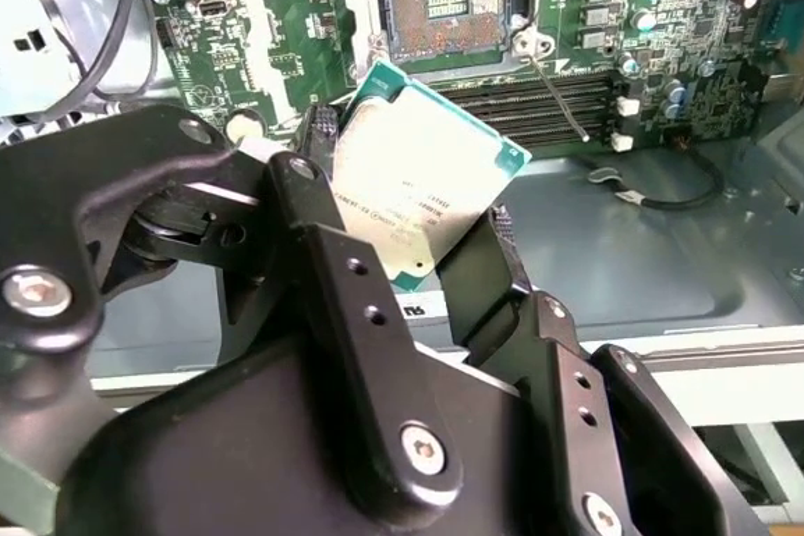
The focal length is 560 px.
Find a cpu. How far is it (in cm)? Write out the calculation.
Location: (424, 162)
Edges: (343, 114), (470, 227)
Size in the image = √((470 − 343)² + (227 − 114)²) = 170 px
Real size ≈ 4.6 cm
Depth = focal length × real size / size in the image = 560 × 4.6 / 170 = 15.2 cm
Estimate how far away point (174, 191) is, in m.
0.101
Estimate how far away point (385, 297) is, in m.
0.089
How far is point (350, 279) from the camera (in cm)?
8.7
